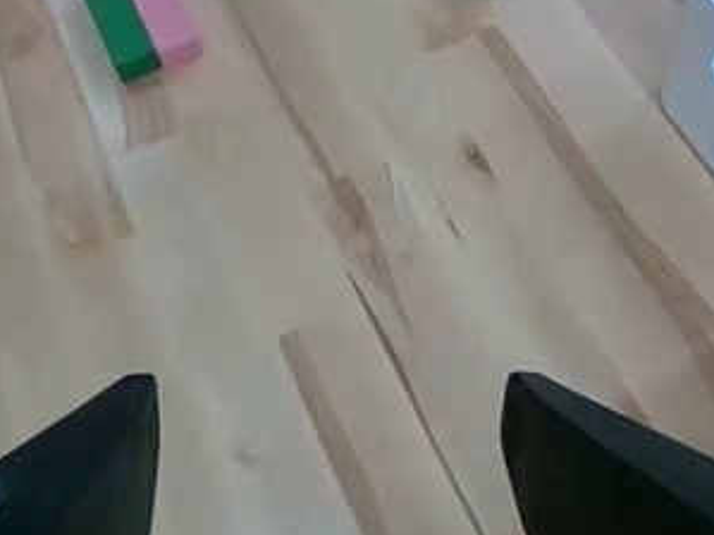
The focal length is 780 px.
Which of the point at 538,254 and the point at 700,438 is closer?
the point at 700,438

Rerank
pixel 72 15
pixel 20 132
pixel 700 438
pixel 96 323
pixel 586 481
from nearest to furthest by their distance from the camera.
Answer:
pixel 586 481 → pixel 700 438 → pixel 96 323 → pixel 20 132 → pixel 72 15

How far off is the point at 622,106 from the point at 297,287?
0.187 meters

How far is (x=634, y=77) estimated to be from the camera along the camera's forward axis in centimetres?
41.1

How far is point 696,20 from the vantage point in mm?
348

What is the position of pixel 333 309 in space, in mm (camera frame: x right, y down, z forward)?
(-12, 20, 367)

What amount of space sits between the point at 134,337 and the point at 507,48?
0.244 metres

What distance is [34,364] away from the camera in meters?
0.361

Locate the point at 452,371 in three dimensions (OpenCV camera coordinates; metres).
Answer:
(0.042, 0.046, 0.353)

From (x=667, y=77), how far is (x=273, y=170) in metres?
0.197

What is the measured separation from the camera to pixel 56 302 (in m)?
0.373

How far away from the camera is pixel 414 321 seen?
14.30 inches

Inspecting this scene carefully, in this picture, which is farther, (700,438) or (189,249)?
(189,249)

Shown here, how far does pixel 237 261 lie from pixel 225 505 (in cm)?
11.6

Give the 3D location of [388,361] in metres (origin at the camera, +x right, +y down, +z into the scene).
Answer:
(0.013, 0.043, 0.356)

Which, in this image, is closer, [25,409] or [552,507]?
[552,507]

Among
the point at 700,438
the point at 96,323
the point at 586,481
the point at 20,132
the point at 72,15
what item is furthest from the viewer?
the point at 72,15

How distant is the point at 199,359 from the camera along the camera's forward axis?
0.359 metres

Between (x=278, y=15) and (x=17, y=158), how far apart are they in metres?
0.165

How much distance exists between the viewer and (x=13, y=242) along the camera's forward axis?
38.7 cm

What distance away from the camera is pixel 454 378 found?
0.352m

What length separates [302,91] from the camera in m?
0.417

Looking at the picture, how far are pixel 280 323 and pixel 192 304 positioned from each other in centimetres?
4.5
